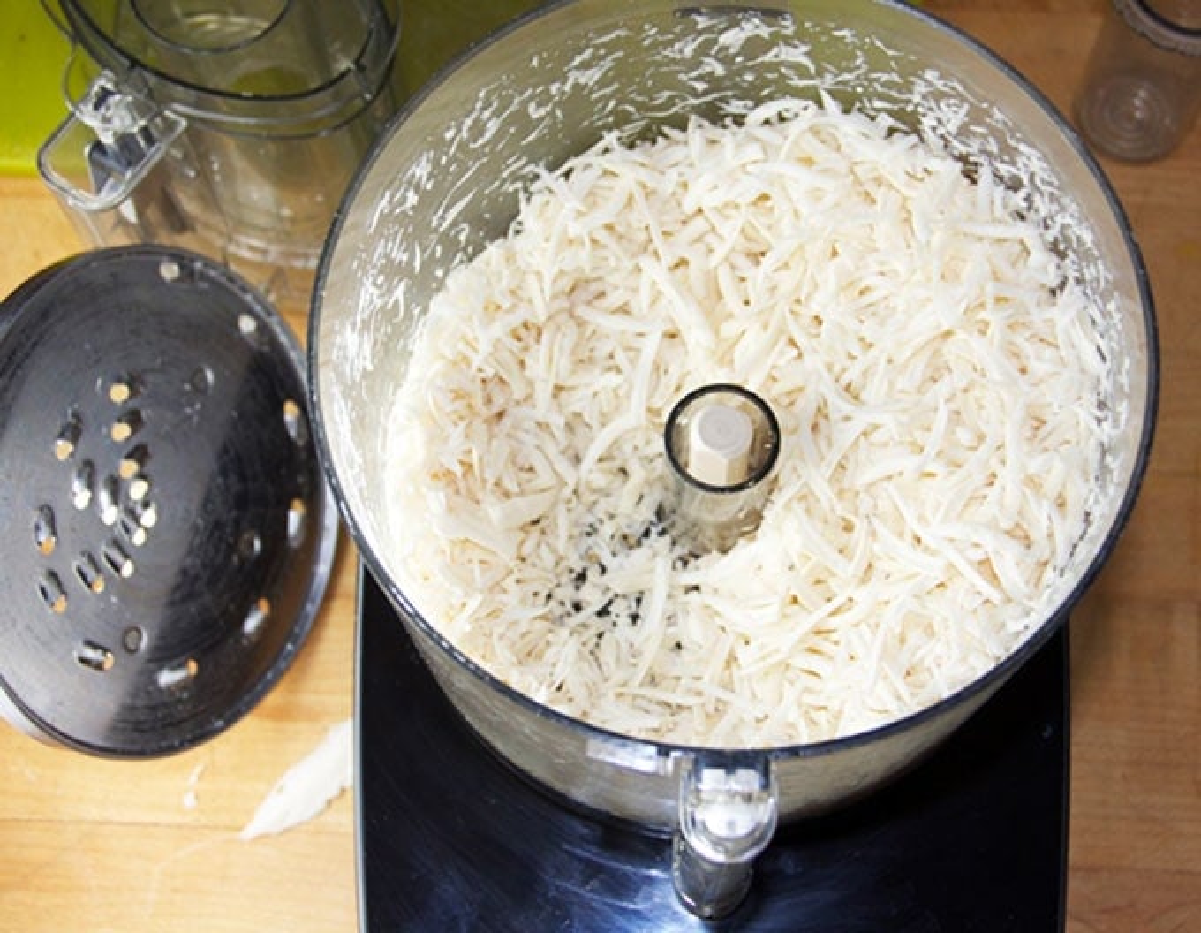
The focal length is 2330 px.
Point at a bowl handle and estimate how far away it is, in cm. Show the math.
Location: (721, 829)
Opposite edges: (702, 916), (739, 757)
Size in the image = √((739 - 702)² + (916 - 757)²) = 163 px
True size ≈ 3.8 cm
Distance = focal length · true size / size in the image = 2330 · 3.8 / 163 = 54.3 cm
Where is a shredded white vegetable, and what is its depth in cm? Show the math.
Location: (850, 384)
Opposite edges: (394, 527), (1094, 341)
Size in the image = √((1094 - 394)² + (527 - 341)²) = 724 px
True size ≈ 20.2 cm
Distance = focal length · true size / size in the image = 2330 · 20.2 / 724 = 65.0 cm
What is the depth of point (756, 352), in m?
0.657
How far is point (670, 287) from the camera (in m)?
0.664
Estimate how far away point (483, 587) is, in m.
0.634
